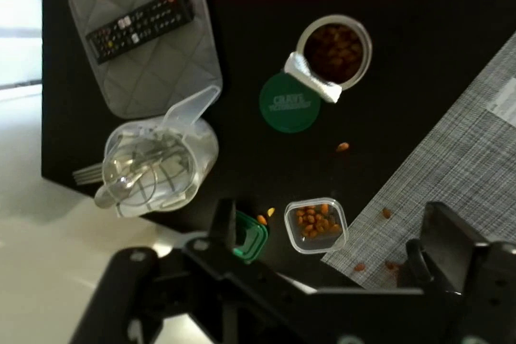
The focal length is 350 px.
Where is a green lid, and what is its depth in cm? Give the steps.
Position in the image: (290, 102)
Edge pixels: (262, 88), (313, 122)
Apparent size = sqrt((313 - 262)^2 + (122 - 88)^2) = 61 px
True size: about 8.7 cm
Distance from the camera = focal length * true size / apparent size = 350 * 8.7 / 61 = 49.9 cm
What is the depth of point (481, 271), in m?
0.096
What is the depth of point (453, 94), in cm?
44.4
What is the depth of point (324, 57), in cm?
44.1
